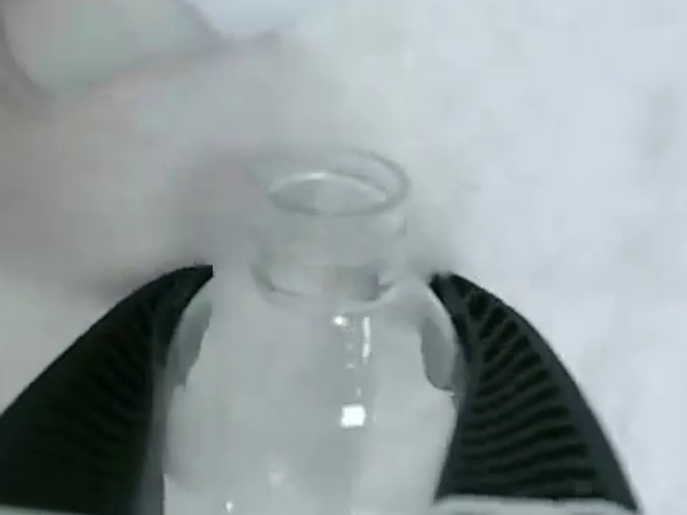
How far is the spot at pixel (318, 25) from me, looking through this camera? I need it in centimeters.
12.0
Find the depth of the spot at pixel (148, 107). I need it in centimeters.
12.6
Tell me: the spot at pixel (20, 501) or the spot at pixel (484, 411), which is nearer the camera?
spot at pixel (20, 501)
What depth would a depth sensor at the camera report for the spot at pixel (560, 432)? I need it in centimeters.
9.8
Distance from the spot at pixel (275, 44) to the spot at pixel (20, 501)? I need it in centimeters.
7.8
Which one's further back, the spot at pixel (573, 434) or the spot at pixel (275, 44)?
spot at pixel (275, 44)
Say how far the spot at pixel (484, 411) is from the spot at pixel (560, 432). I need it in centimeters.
1.0
